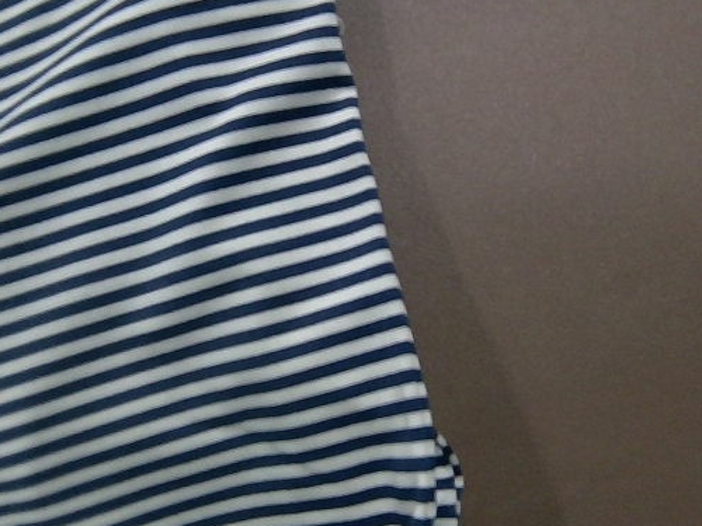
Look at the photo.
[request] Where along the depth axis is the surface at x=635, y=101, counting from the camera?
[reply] 16.4cm
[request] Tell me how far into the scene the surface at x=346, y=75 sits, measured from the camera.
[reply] 16.3cm
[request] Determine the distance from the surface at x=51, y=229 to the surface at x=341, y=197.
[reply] 7.9cm
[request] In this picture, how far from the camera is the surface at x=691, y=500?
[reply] 16.1cm
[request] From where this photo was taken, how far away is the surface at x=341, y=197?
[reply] 16.4cm
